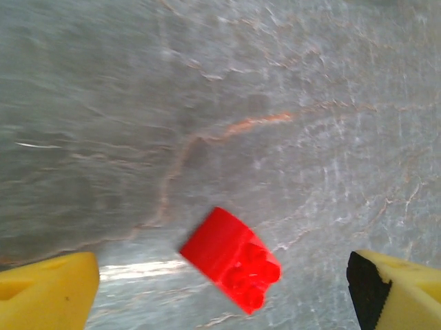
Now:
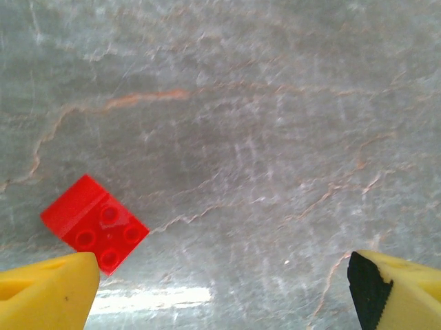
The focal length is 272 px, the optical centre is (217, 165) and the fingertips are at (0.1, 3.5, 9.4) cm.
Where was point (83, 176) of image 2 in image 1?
[214, 209]
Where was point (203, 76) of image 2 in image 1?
[305, 96]
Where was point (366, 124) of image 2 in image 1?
[414, 139]
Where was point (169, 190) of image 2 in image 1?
[273, 219]
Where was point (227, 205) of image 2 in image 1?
[314, 228]
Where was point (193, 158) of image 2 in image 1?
[293, 184]
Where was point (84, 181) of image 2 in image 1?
[218, 214]
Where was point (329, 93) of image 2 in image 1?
[393, 110]
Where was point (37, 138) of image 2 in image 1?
[165, 174]
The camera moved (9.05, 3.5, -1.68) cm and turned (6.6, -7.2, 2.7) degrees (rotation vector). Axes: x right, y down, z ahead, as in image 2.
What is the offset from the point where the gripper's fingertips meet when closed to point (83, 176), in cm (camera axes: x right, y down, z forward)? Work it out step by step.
In image 1: (214, 209)
Lens distortion: small
With the camera's turn undone = (214, 209) rotated by (-6.6, 7.2, -2.7) degrees = (252, 242)
Parallax in x = 252 - 83 = 169 px
Pixels from centre = 252 - 217 = 35 px
Depth = (focal length · move right - pixels from centre · move ahead) / parallax = (272 · 9.05 - 35 · (-1.68)) / 169 = (2461.6 - (-58.8)) / 169 = 2520.4 / 169 = 14.9 cm
Right of the camera = (x - centre x) · depth / focal length = (83 - 217) · 14.9 / 272 = -7.3 cm
Down from the camera = (y - centre y) · depth / focal length = (176 - 165) · 14.9 / 272 = 0.6 cm
Offset = (right, down, depth) - fingertips = (-7.3, 0.6, 14.9) - (0.1, 3.5, 9.4) = (-7.4, -2.9, 5.5) cm
Is that point where the fingertips would close? no
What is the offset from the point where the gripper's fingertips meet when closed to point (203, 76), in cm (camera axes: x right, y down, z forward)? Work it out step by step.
In image 1: (305, 96)
Lens distortion: small
With the camera's turn undone = (305, 96) rotated by (-6.6, 7.2, -2.7) degrees = (339, 121)
Parallax in x = 339 - 203 = 136 px
Pixels from centre = 339 - 217 = 122 px
Depth = (focal length · move right - pixels from centre · move ahead) / parallax = (272 · 9.05 - 122 · (-1.68)) / 136 = (2461.6 - (-204.96)) / 136 = 2666.56 / 136 = 19.6 cm
Right of the camera = (x - centre x) · depth / focal length = (203 - 217) · 19.6 / 272 = -1.0 cm
Down from the camera = (y - centre y) · depth / focal length = (76 - 165) · 19.6 / 272 = -6.4 cm
Offset = (right, down, depth) - fingertips = (-1.0, -6.4, 19.6) - (0.1, 3.5, 9.4) = (-1.1, -9.9, 10.2) cm
Is that point where the fingertips would close? no
